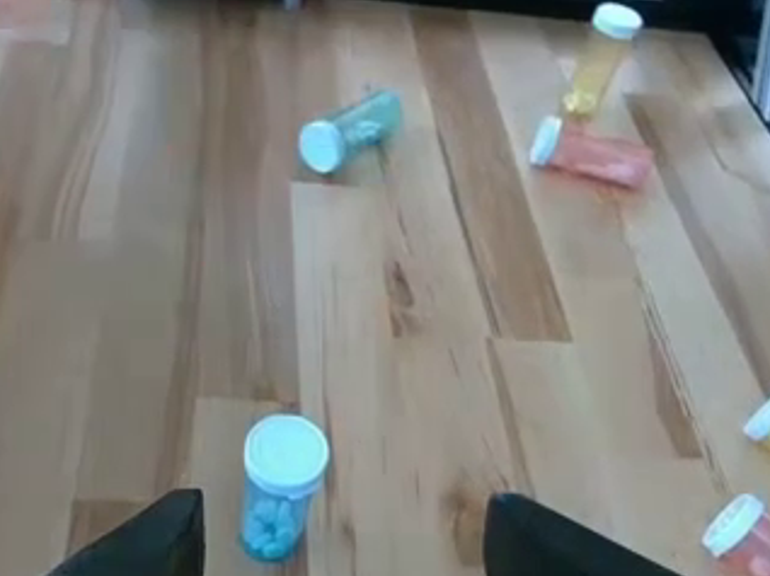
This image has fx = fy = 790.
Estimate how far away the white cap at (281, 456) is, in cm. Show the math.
Physical size ≈ 2.5 cm
Edges: (245, 456), (328, 456)
Apparent size = 328 - 245 = 83 px
Depth = focal length * physical size / apparent size = 790 * 2.5 / 83 = 23.8 cm
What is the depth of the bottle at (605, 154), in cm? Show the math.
Physical size ≈ 6.7 cm
Edges: (537, 138), (652, 166)
Apparent size = sqrt((652 - 537)^2 + (166 - 138)^2) = 118 px
Depth = focal length * physical size / apparent size = 790 * 6.7 / 118 = 44.9 cm
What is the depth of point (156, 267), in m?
0.36
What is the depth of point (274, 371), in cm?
33.6
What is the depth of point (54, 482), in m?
0.29
